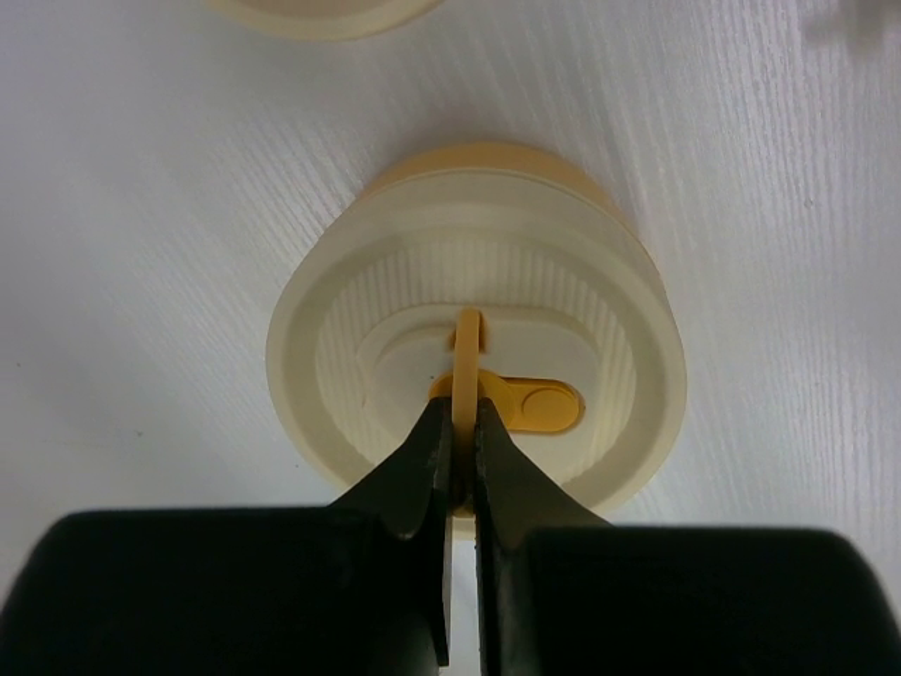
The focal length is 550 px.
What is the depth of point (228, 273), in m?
0.214
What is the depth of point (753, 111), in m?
0.165
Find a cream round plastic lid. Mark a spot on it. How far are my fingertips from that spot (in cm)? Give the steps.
Where the fingertips would meet: at (461, 410), depth: about 14.9 cm
Cream round plastic lid: at (496, 228), depth: about 12.7 cm
Ahead = object depth - fingertip depth = 12.7 - 14.9 = -2.2 cm
Right of the fingertips: about 0.8 cm
Down from the fingertips: about -4.5 cm
Distance = sqrt(ahead^2 + right^2 + down^2) = sqrt((-2.2)^2 + 0.8^2 + (-4.5)^2) = 5.1 cm
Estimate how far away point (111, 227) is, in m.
0.208
